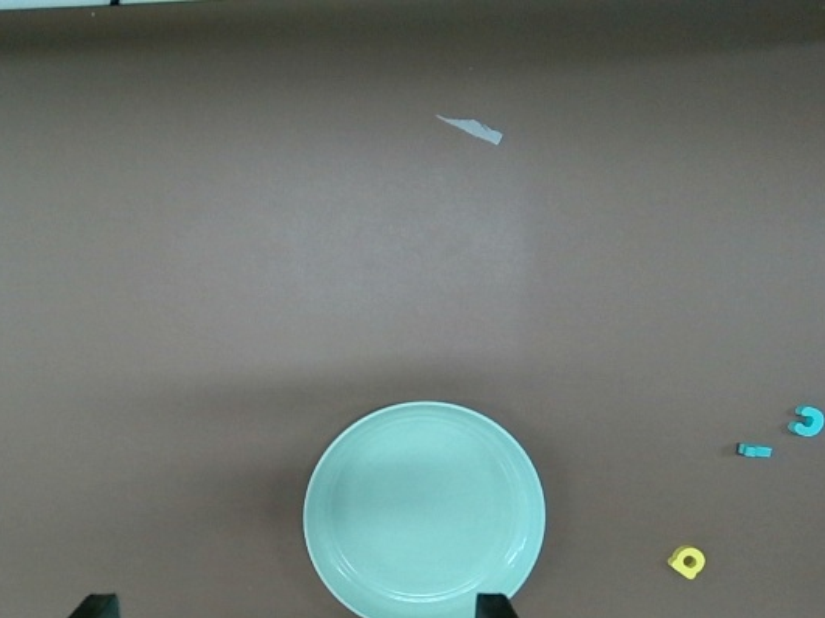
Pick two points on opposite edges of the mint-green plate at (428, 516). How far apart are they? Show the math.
Actual span ≈ 19.6 cm
Opposite edges: (324, 583), (521, 447)
Span in the image = √((521 - 324)² + (583 - 447)²) = 239 px
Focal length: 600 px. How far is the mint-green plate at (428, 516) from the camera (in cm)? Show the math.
Distance = focal length × actual span / span in the image = 600 × 19.6 / 239 = 49.2 cm
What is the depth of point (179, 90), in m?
0.484
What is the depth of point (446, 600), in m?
0.513
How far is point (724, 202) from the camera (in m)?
0.480
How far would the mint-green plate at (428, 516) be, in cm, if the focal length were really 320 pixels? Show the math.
Distance = focal length × actual span / span in the image = 320 × 19.6 / 239 = 26.2 cm
